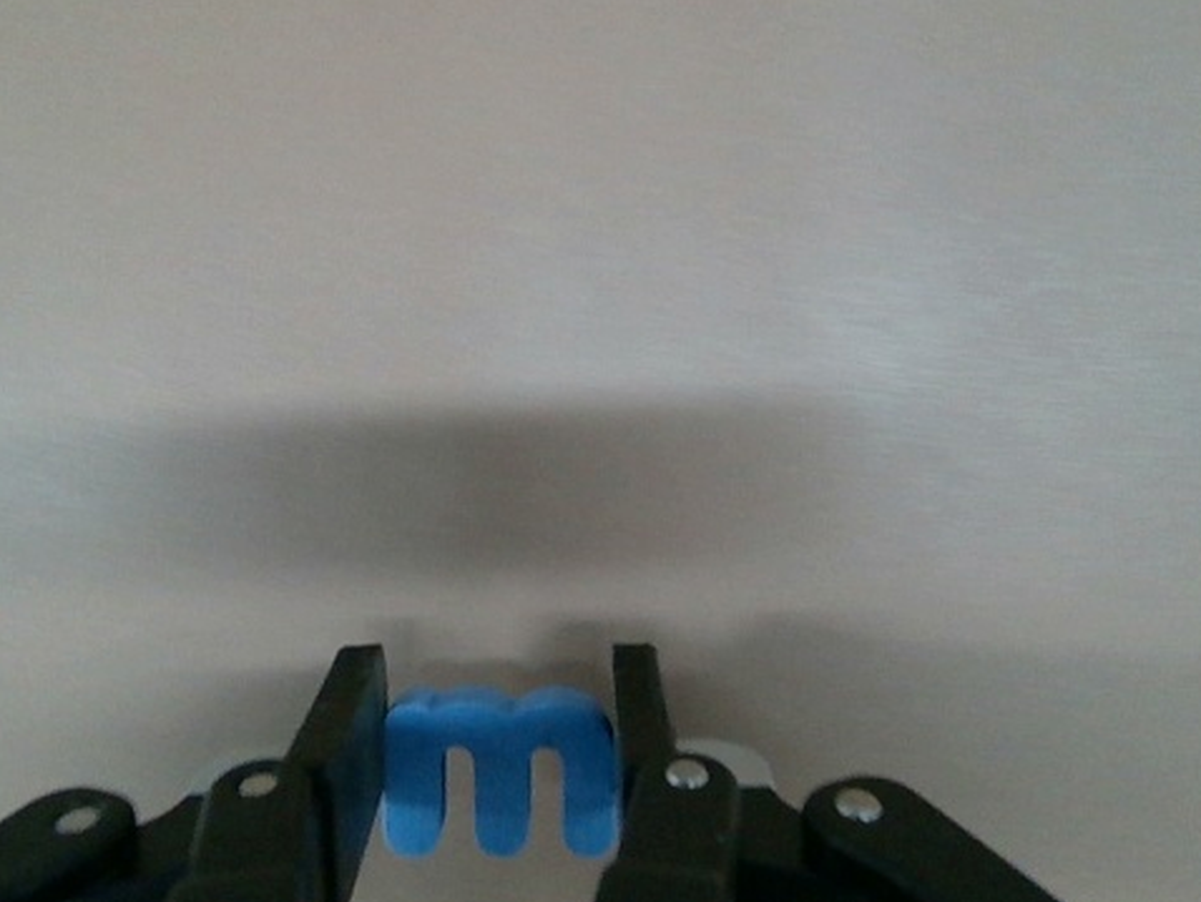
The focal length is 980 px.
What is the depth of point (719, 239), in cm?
18.1
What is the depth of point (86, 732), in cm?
18.6
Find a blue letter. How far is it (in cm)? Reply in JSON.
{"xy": [498, 770], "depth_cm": 14.2}
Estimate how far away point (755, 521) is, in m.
0.175
